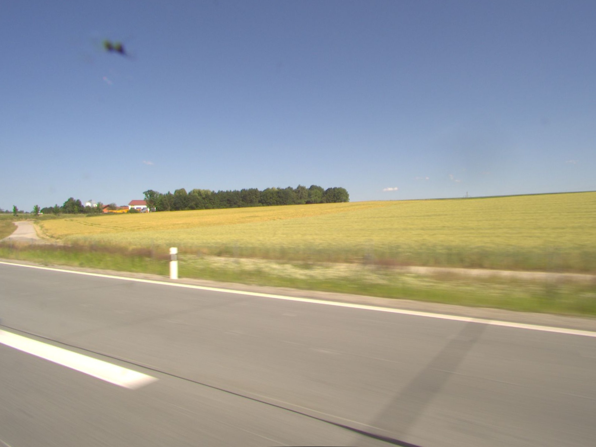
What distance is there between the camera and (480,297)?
8.71 metres

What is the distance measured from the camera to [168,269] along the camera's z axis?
15222 mm

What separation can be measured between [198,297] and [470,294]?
6644 mm

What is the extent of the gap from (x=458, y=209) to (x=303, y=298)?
247 ft

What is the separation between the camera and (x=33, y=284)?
37.3ft

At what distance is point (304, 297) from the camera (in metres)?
8.68

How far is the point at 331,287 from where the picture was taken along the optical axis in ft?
35.4

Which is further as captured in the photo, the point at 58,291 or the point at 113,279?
the point at 113,279

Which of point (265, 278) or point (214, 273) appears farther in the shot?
point (214, 273)

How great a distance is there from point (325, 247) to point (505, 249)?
11.8m

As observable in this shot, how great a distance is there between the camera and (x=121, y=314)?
7.01 meters

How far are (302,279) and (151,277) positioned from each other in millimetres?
5466

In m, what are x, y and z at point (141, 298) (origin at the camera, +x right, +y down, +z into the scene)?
(-3.68, 1.70, 8.75)

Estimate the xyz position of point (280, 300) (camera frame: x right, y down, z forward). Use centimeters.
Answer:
(-38, 168, 828)

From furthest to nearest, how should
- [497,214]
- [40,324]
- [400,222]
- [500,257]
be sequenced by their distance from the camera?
[497,214] → [400,222] → [500,257] → [40,324]

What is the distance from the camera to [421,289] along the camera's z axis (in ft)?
31.5

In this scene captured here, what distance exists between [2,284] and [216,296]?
24.4 ft

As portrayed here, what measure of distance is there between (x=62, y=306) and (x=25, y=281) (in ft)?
18.0

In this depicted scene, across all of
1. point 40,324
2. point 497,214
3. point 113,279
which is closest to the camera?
point 40,324

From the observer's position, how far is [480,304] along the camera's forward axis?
27.0 feet

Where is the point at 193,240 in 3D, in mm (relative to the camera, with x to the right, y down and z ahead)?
(-10512, 1645, 37512)

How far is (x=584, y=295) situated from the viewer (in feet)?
24.6

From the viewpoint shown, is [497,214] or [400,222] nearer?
[400,222]
